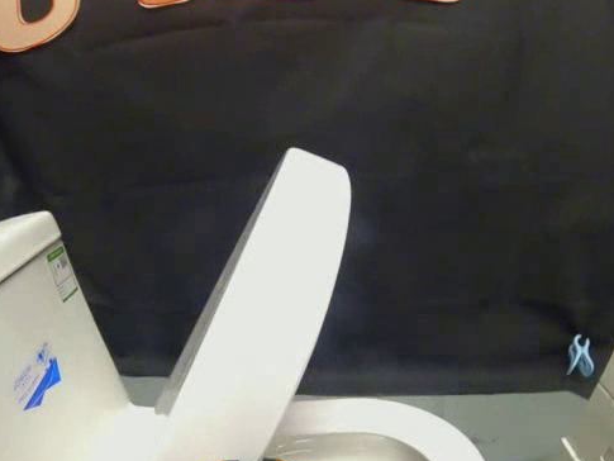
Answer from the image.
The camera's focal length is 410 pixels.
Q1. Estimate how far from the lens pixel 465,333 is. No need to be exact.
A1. About 1.09 m.

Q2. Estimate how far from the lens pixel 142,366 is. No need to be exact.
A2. About 1.27 m.

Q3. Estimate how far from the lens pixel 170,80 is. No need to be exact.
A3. About 0.88 m.

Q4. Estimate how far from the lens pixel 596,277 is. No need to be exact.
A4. About 0.99 m.

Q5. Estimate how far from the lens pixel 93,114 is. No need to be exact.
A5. About 0.91 m.

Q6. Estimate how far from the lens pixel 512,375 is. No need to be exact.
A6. About 1.11 m.

